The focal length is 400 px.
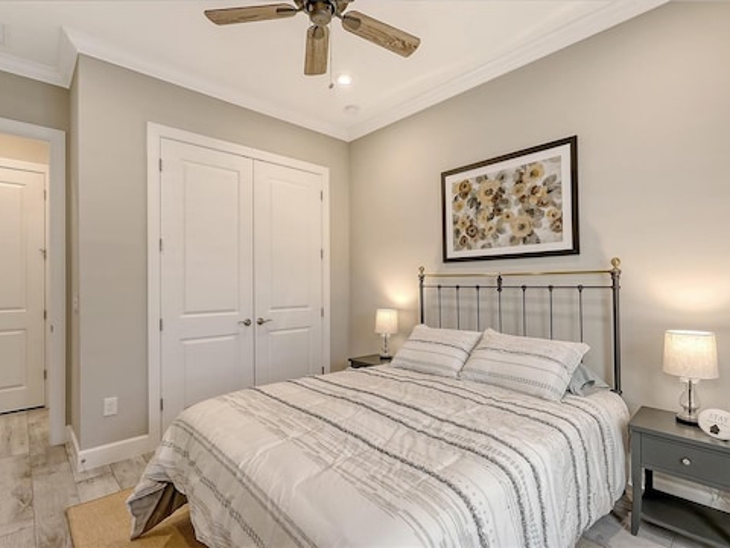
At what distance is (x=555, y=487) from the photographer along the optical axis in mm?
1487

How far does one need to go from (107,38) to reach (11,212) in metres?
2.28

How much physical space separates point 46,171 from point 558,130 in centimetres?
465

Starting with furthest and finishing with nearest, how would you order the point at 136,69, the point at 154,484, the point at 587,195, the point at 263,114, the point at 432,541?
the point at 263,114
the point at 136,69
the point at 587,195
the point at 154,484
the point at 432,541

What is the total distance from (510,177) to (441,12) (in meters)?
1.13

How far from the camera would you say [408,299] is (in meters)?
3.64

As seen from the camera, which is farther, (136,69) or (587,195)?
(136,69)

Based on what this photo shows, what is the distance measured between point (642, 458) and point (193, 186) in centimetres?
337

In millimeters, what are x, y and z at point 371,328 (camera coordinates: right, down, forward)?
(76, 539, 4039)

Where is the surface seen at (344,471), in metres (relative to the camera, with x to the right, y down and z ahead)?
(-0.06, 0.64, 1.31)

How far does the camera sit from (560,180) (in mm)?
2575

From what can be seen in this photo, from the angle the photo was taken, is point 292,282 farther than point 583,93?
Yes

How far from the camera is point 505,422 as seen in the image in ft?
5.64

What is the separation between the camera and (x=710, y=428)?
176 cm

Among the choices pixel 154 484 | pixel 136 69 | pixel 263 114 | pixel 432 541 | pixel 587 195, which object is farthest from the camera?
pixel 263 114

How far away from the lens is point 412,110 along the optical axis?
3.56m

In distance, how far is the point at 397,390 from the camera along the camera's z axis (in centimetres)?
225

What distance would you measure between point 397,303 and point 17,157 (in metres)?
3.87

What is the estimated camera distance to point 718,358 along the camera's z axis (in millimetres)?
1982

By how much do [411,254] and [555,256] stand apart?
131cm

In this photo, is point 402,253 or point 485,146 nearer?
point 485,146

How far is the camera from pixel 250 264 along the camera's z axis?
11.6 feet

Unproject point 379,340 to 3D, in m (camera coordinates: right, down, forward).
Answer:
(0.15, 0.65, 3.97)
